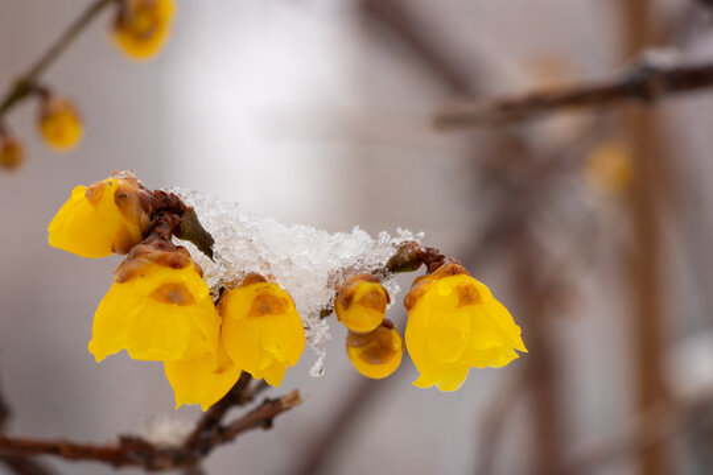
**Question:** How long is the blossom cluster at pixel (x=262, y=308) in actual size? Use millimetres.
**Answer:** 75

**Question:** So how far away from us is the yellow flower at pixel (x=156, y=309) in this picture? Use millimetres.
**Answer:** 140

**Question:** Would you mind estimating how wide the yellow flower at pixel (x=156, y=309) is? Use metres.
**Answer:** 0.019

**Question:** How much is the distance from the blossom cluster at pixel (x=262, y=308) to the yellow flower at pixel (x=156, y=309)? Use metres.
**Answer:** 0.016

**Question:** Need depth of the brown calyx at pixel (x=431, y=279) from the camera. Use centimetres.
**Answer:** 15.2

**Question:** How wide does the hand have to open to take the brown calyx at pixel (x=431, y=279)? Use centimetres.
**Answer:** 1.0

